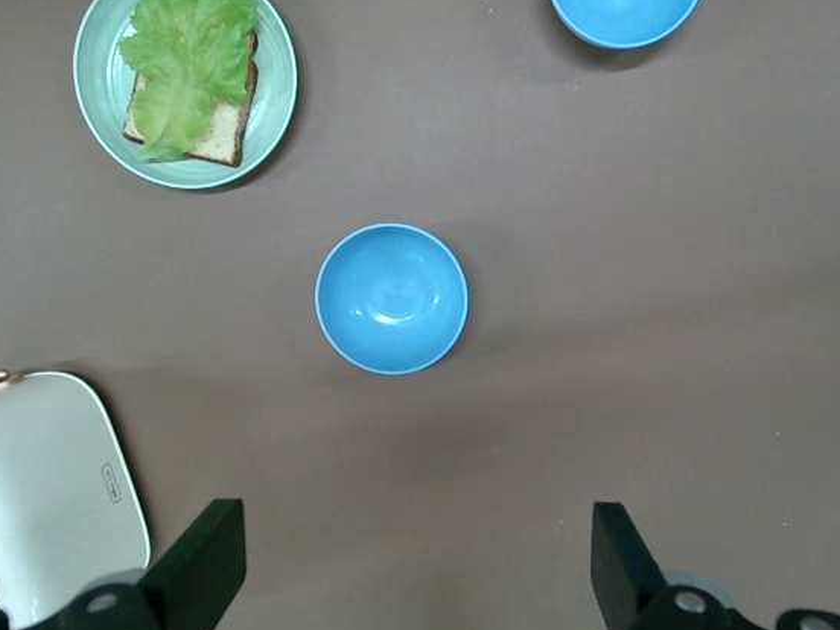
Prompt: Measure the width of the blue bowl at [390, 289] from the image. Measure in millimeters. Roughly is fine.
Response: 137mm

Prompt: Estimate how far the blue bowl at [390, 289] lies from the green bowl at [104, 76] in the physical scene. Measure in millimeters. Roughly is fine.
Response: 333mm

